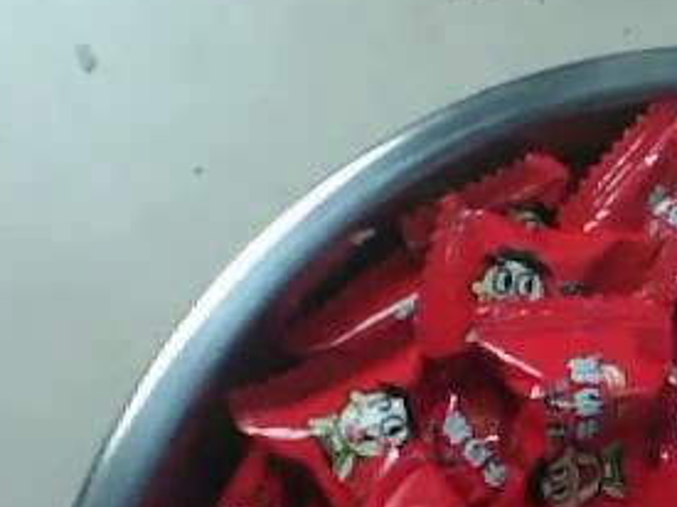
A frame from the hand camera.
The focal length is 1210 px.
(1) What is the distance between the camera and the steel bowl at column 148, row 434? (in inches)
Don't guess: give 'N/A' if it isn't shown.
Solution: Roughly 7.0 inches
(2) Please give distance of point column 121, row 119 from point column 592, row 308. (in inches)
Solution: Roughly 3.8 inches
